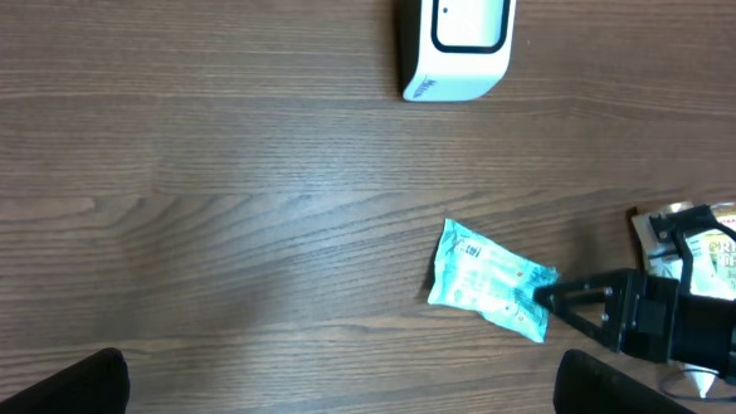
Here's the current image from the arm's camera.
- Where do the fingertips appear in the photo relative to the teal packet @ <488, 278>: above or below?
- below
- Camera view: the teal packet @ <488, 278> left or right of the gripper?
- right
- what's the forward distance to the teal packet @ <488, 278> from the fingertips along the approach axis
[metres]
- around 0.277 m
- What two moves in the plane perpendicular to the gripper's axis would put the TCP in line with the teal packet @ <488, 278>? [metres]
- 0.154 m to the right, 0.155 m down
